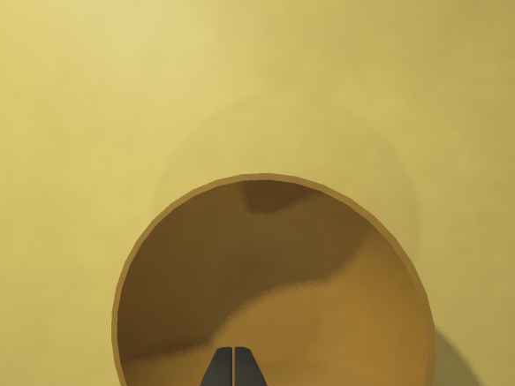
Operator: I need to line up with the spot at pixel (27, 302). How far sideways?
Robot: Left by 0.134 m
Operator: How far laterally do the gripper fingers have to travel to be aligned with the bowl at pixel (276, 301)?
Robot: Right by 0.023 m
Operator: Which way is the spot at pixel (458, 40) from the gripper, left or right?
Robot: Right
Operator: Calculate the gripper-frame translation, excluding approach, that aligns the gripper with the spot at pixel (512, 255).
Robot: Right by 0.137 m, up by 0.016 m
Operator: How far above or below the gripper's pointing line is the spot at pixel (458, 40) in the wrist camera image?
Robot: Up by 0.120 m
